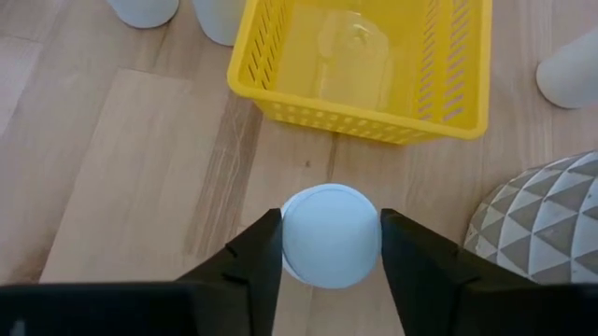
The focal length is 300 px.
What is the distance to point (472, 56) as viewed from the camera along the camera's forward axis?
0.143 metres

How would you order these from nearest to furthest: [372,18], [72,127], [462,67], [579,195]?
[579,195] → [462,67] → [72,127] → [372,18]

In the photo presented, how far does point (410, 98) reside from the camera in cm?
19.1

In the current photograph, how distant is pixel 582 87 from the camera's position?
0.181 m

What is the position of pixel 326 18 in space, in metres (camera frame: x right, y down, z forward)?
(0.018, -0.102, 0.203)

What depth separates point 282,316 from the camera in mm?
163

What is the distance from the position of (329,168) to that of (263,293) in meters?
0.116

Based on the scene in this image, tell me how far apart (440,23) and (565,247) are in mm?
137

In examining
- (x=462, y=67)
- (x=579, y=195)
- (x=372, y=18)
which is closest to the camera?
(x=579, y=195)

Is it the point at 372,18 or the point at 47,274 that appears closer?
the point at 47,274

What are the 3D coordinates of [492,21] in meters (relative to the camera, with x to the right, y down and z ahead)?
(0.139, -0.106, 0.216)

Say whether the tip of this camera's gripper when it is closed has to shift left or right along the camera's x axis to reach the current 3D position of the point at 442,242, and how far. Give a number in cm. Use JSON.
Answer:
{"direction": "right", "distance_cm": 2.6}

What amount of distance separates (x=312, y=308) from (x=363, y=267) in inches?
3.15

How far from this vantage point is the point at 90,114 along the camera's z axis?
0.588ft

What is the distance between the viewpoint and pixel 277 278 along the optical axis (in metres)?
0.089

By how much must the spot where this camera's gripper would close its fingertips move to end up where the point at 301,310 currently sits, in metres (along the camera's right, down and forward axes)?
(-0.010, 0.059, 0.056)

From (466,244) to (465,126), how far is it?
0.073 m

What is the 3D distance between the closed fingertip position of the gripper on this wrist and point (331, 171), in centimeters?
7.5

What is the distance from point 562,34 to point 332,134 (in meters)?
0.191

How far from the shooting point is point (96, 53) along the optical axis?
188mm

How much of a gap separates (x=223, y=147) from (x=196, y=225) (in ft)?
0.155

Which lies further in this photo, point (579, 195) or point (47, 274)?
point (47, 274)

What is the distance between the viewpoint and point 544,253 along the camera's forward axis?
0.375ft

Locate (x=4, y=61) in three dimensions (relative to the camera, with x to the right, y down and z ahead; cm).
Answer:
(-17.9, -6.5, 18.2)

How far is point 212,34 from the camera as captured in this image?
0.183 m

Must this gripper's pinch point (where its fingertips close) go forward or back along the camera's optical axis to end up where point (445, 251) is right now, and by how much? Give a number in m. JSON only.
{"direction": "back", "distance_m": 0.038}

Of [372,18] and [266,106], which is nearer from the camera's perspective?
[266,106]
